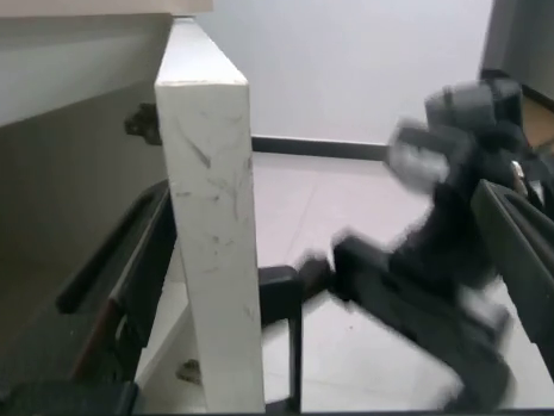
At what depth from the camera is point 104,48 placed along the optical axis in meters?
0.356

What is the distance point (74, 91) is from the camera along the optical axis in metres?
0.342

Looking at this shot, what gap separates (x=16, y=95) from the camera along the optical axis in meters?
0.282

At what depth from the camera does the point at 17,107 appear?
0.945 ft
